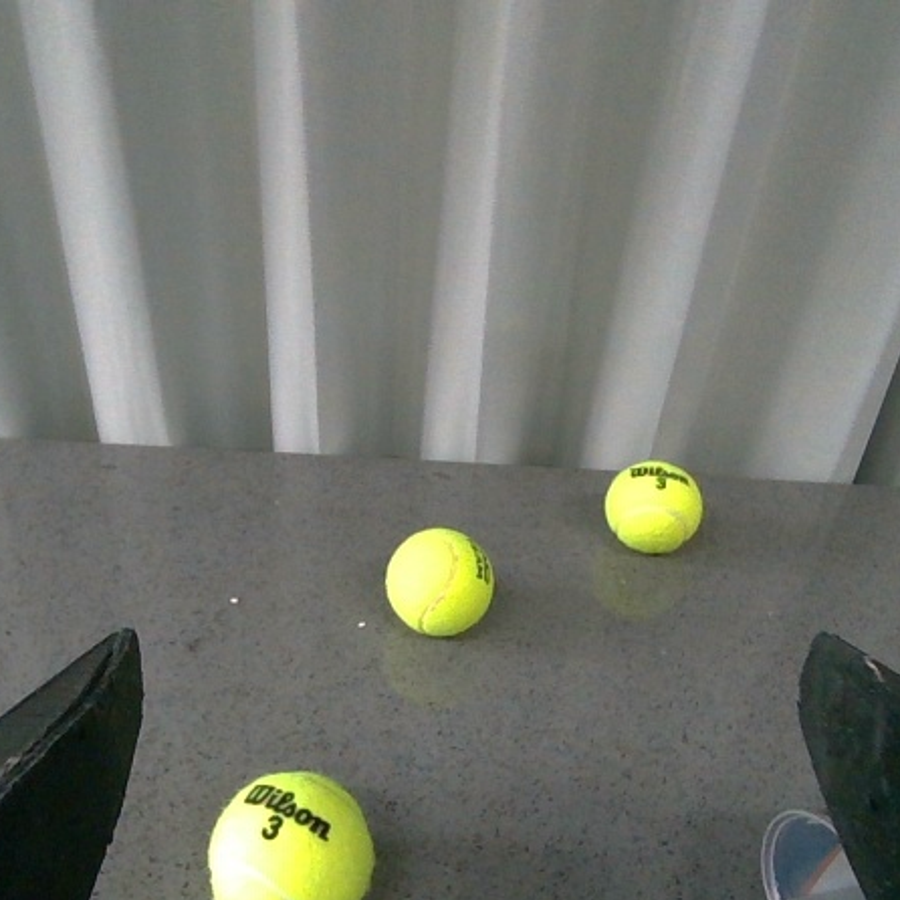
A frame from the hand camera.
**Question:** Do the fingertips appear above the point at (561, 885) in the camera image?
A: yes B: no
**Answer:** A

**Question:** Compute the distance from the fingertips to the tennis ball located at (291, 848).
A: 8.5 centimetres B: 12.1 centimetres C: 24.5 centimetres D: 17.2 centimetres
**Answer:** C

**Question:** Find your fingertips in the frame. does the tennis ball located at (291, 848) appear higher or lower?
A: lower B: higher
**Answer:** A

